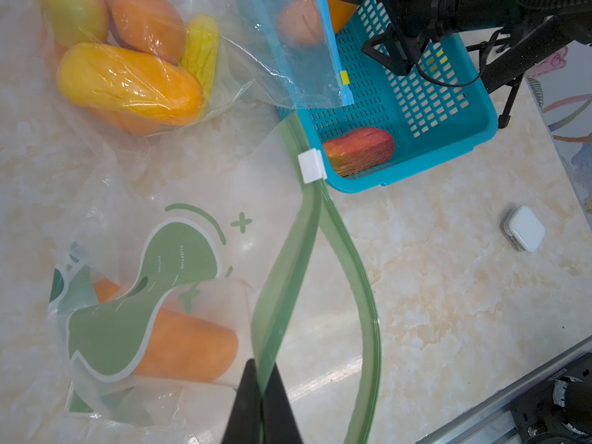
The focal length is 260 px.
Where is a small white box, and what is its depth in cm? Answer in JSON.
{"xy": [526, 228], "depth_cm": 42.8}
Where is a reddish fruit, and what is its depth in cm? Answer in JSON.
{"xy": [358, 149], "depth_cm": 33.5}
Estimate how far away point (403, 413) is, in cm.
33.9
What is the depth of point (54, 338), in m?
0.267
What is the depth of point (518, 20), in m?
0.212
